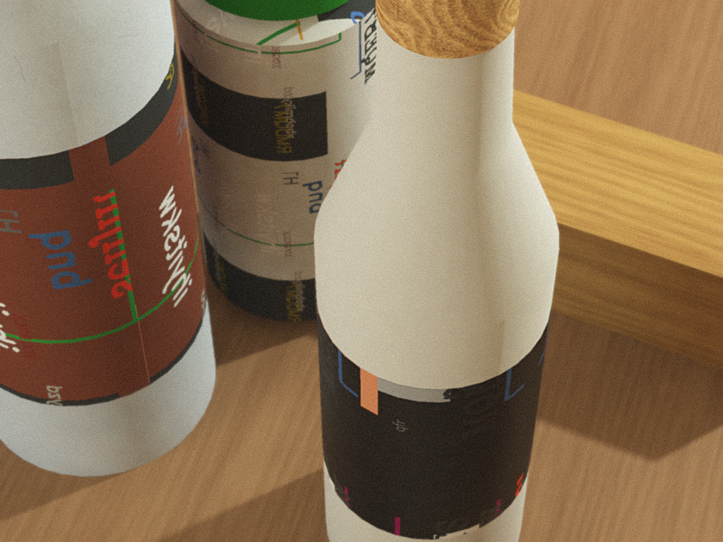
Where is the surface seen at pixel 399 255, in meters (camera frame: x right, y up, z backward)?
(0.009, 0.003, -0.396)

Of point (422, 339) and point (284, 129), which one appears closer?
point (422, 339)

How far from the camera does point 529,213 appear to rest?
0.402 m

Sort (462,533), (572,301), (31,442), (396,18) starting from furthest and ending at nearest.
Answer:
(572,301) > (31,442) > (462,533) > (396,18)

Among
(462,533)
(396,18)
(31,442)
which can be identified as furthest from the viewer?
(31,442)

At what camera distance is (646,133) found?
569 millimetres

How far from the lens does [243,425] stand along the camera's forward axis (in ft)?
1.818

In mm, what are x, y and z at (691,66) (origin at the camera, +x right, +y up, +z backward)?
(124, 77, -651)

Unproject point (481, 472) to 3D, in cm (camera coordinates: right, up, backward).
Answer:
(3.2, -5.4, -46.1)

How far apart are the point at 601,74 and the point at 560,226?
0.396 feet

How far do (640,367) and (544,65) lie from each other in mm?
140

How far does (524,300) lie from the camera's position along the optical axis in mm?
410

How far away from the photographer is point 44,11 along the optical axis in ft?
1.292

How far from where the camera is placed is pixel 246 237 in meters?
0.541

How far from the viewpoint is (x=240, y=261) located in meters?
0.553

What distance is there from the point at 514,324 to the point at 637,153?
16.8 centimetres

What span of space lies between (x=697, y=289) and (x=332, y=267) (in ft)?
0.560

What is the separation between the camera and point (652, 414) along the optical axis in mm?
556

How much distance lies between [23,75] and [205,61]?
0.304 feet

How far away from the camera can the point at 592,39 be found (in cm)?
66.0

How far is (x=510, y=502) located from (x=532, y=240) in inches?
4.32

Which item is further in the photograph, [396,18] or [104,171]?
[104,171]
